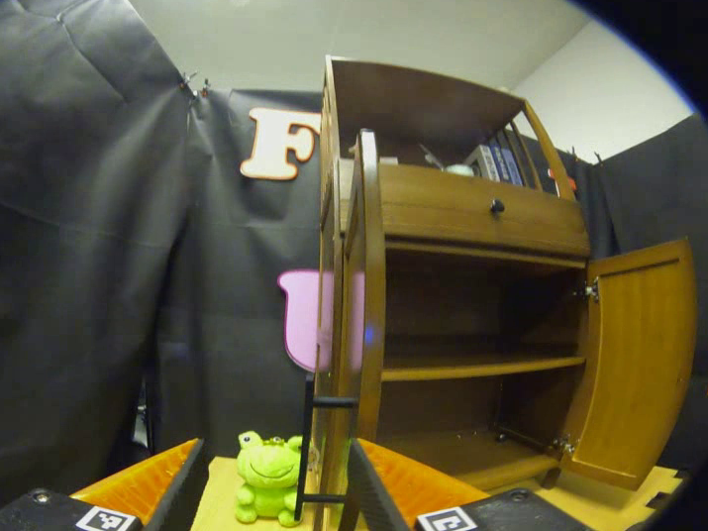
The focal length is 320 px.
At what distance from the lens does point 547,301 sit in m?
0.646

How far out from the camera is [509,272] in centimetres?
62.2

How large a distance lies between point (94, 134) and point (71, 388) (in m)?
0.508

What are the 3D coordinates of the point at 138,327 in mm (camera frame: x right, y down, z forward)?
(-399, 126, 480)

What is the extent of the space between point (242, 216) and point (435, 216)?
0.502 metres

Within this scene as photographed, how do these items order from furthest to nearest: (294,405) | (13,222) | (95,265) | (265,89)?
(265,89) → (294,405) → (95,265) → (13,222)

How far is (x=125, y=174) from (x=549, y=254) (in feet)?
2.630

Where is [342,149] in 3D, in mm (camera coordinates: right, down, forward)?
(-16, -323, 732)

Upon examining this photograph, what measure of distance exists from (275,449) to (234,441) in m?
0.317

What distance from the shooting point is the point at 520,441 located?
0.576 meters

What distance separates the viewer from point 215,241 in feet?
2.335

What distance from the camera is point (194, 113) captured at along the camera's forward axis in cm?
82.1

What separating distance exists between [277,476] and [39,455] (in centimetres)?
35.7

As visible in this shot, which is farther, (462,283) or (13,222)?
(462,283)

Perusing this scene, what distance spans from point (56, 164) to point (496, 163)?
0.958 meters

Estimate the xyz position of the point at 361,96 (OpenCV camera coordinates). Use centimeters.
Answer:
(5.0, -51.0, 73.9)

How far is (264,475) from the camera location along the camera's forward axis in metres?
0.330

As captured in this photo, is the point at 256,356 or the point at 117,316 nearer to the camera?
the point at 117,316

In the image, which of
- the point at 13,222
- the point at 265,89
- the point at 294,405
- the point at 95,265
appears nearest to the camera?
the point at 13,222

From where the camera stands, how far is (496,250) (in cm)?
47.7

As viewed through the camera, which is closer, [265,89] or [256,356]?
[256,356]

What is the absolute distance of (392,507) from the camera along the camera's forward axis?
73 mm

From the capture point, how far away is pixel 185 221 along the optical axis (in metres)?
0.657
